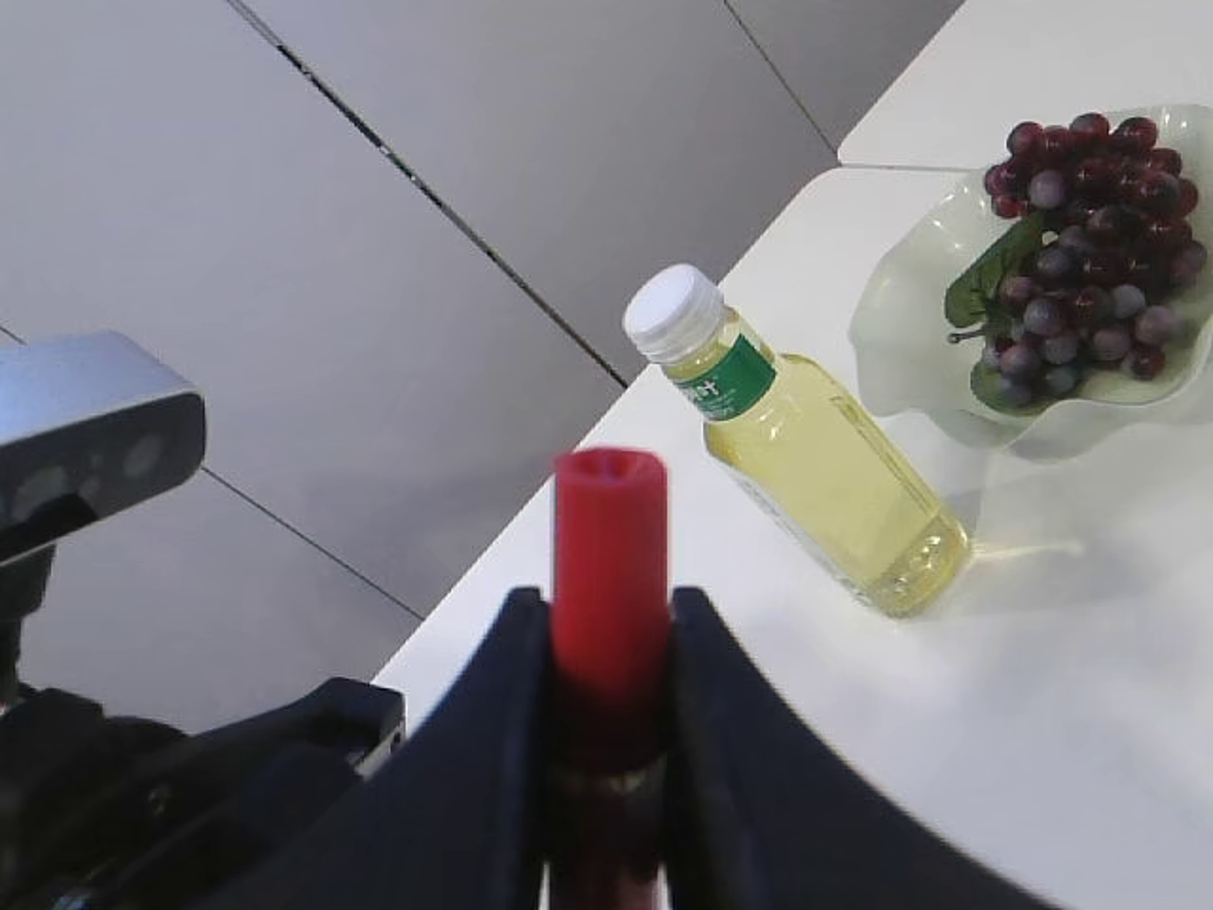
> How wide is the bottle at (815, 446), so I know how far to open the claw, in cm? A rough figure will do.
Looks like 6 centimetres.
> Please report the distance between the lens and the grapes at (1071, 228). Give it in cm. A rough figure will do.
47 centimetres.
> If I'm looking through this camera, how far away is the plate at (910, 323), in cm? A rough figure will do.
I'd estimate 54 centimetres.
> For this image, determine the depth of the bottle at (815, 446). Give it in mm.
408 millimetres from the camera.
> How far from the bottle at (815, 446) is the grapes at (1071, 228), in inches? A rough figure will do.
Around 7 inches, point to point.
